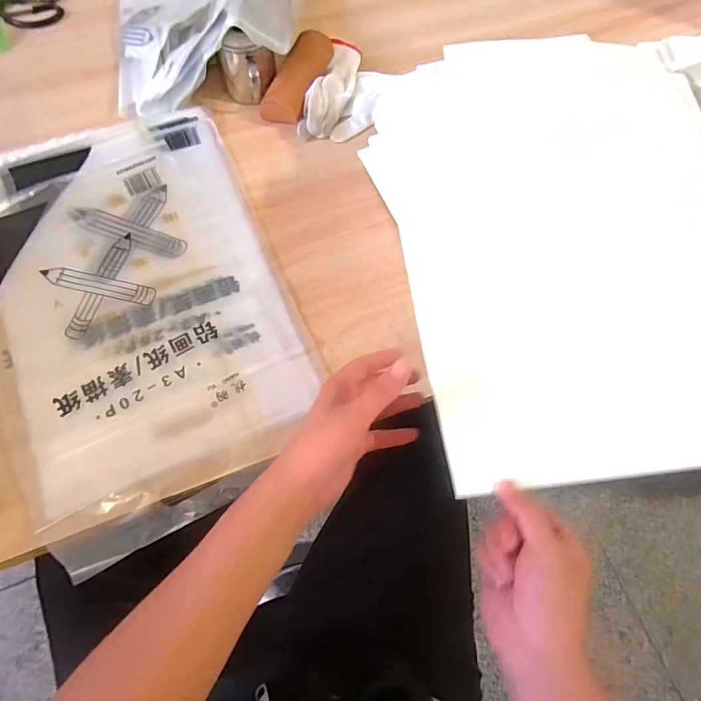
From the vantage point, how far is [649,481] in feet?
4.11

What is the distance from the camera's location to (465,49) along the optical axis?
556 mm

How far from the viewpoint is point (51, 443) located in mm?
473

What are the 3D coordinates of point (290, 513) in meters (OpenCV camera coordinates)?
(-0.044, 0.119, 0.314)

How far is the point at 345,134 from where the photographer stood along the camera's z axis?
2.151 feet

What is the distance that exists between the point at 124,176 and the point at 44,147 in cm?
11.7

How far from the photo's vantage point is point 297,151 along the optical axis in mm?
642

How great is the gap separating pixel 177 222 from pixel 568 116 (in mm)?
522

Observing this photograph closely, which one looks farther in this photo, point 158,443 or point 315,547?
point 315,547

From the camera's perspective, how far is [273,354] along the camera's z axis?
0.53 m

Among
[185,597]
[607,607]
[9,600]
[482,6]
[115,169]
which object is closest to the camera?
[185,597]

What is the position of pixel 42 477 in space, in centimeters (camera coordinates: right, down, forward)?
(-33.1, 13.6, 46.3)

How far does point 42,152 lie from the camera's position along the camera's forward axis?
0.59 meters

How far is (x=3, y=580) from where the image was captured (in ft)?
3.52

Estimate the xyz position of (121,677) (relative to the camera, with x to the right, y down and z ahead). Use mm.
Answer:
(-144, 205, 270)

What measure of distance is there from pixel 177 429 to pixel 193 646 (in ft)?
0.80

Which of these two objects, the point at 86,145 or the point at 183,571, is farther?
the point at 86,145

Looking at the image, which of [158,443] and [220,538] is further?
[158,443]

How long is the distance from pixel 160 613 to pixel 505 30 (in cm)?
100.7

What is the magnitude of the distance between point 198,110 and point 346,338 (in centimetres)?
41.7

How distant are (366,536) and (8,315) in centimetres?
51.1

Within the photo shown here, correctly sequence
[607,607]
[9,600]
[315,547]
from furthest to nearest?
[607,607] → [9,600] → [315,547]

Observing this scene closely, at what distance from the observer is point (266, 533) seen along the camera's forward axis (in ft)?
1.00
